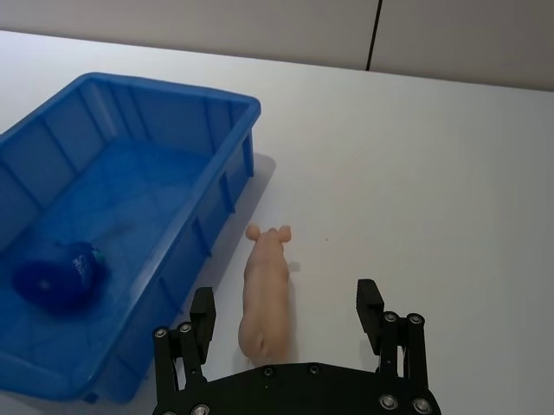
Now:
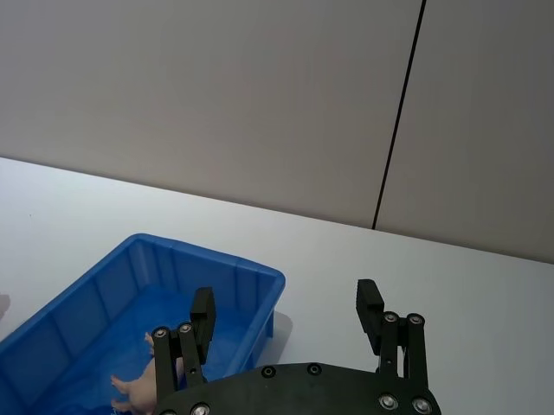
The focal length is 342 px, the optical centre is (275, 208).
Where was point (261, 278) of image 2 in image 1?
[234, 106]
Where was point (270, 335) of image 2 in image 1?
[250, 173]
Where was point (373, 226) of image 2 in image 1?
[367, 68]
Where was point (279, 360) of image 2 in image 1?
[261, 197]
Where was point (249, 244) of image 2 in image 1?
hidden
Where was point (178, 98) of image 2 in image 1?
out of view
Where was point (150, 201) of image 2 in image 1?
[112, 58]
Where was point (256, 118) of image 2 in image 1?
out of view
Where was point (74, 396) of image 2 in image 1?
[48, 240]
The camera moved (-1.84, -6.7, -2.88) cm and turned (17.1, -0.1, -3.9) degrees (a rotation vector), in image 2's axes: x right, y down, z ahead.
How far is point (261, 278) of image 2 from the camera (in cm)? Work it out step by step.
Match in image 1: (234, 106)
Lens distortion: small
Without the rotation = (234, 106) rotated by (-17.1, 0.1, 3.9) degrees = (240, 208)
Disparity in y = 208 - 278 = -70 px
Pixels from centre = 208 - 208 = 0 px
Depth = (focal length * move down - pixels from centre * move ahead) / disparity = (342 * (-6.7) - 0 * (-2.88)) / (-70) = (-2291.4 - 0) / (-70) = -2291.4 / (-70) = 32.7 cm
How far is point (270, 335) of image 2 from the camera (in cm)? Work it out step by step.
Match in image 1: (250, 173)
Lens distortion: small
Without the rotation = (250, 173) rotated by (-17.1, 0.1, 3.9) degrees = (249, 274)
Disparity in y = 274 - 335 = -61 px
Pixels from centre = 274 - 208 = 66 px
Depth = (focal length * move down - pixels from centre * move ahead) / disparity = (342 * (-6.7) - 66 * (-2.88)) / (-61) = (-2291.4 - (-190.08)) / (-61) = -2101.32 / (-61) = 34.4 cm
